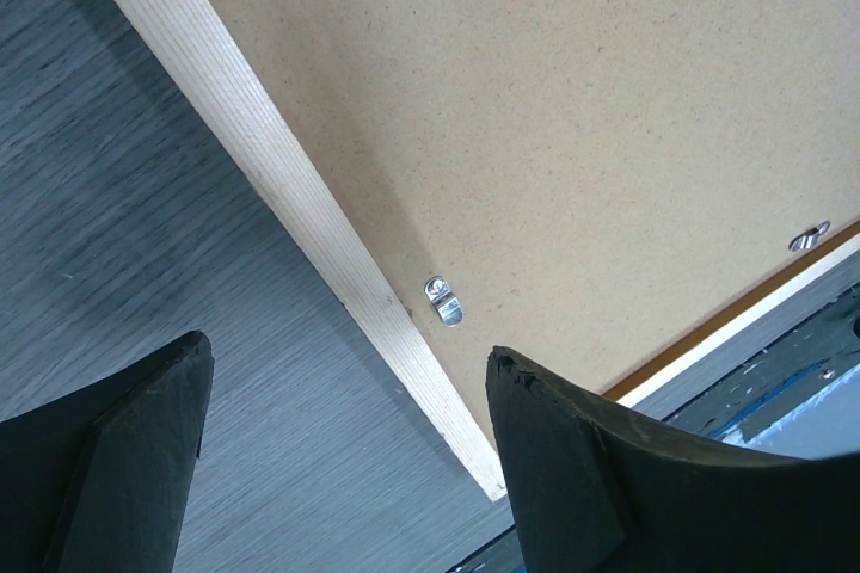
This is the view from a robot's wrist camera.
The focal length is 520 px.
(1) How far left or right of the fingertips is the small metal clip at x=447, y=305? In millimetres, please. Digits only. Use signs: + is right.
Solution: 34
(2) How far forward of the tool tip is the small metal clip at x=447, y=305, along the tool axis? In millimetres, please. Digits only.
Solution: 32
